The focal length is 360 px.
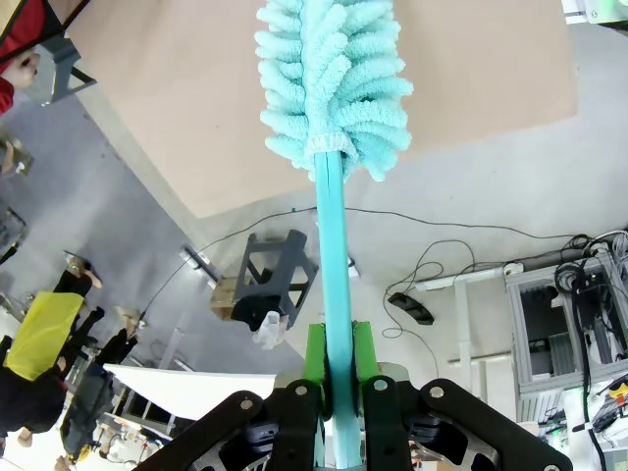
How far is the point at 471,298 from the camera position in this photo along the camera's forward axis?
191.2 cm

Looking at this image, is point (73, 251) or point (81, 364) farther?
point (81, 364)

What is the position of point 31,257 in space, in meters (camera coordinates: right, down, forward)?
(-2.851, 0.153, 2.705)

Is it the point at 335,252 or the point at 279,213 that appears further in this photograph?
the point at 279,213

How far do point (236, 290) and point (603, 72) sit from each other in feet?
6.184

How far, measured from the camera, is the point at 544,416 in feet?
4.174

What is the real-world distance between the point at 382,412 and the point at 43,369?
3.002 meters

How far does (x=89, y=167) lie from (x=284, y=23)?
2.107 meters

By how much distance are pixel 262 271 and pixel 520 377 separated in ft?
4.780

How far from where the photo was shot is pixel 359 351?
0.124 metres

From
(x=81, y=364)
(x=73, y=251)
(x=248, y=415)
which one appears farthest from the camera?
(x=81, y=364)

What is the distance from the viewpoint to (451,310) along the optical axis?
2.041 meters

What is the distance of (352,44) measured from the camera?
0.116 meters

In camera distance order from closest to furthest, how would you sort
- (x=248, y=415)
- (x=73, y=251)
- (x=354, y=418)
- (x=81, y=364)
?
1. (x=248, y=415)
2. (x=354, y=418)
3. (x=73, y=251)
4. (x=81, y=364)

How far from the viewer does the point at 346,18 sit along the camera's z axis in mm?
113

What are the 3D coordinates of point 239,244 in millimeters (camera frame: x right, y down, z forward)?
(-455, 15, 2002)

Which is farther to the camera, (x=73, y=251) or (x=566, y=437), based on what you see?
(x=73, y=251)

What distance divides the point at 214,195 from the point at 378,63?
465 mm

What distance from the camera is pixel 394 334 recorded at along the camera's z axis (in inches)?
91.15

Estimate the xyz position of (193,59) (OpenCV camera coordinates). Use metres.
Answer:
(-0.157, -0.228, 0.384)

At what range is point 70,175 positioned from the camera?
5.890 feet

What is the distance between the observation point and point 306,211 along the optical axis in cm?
172.4

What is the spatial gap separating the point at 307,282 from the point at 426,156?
94.9 centimetres
